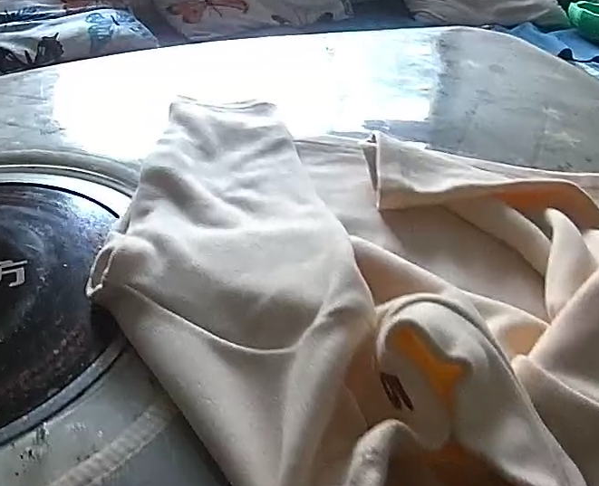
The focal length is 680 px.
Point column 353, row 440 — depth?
Approximately 20.4 cm.
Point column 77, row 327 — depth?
Approximately 28.1 cm.
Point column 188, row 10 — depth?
Approximately 189.3 cm.
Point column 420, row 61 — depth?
Approximately 61.3 cm.
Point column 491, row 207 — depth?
Approximately 33.9 cm.
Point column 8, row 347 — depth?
Approximately 26.9 cm.
